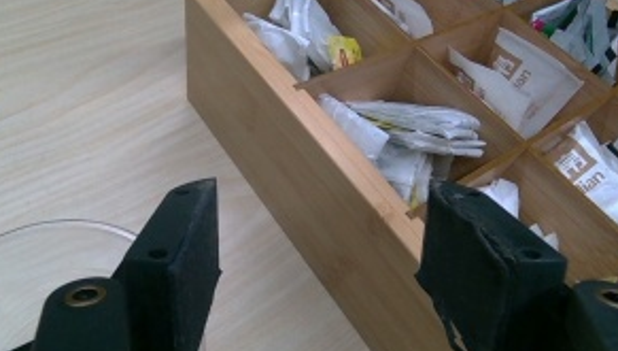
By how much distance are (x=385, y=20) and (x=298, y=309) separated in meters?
0.147

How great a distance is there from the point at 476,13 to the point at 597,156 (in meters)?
0.103

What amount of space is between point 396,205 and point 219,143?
0.129 meters

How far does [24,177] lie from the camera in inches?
8.85

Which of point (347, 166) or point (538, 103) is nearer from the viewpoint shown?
point (347, 166)

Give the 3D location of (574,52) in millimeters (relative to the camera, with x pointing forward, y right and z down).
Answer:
(242, 134, -62)

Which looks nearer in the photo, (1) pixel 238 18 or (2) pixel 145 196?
(1) pixel 238 18

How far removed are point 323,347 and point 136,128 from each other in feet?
0.511

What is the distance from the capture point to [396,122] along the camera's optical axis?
19.9cm

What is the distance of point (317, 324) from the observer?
0.211 m

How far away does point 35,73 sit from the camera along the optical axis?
0.266 metres

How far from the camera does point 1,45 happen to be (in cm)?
27.4

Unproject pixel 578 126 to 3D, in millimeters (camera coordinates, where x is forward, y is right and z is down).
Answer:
(225, 127, -23)

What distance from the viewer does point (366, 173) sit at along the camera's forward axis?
6.73 inches

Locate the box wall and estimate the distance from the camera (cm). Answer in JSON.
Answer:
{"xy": [313, 215], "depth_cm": 20.2}

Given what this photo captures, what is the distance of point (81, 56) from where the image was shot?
281 millimetres

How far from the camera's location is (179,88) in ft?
0.921

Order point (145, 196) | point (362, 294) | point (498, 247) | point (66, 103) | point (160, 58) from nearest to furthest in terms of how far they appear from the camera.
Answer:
point (498, 247)
point (362, 294)
point (145, 196)
point (66, 103)
point (160, 58)
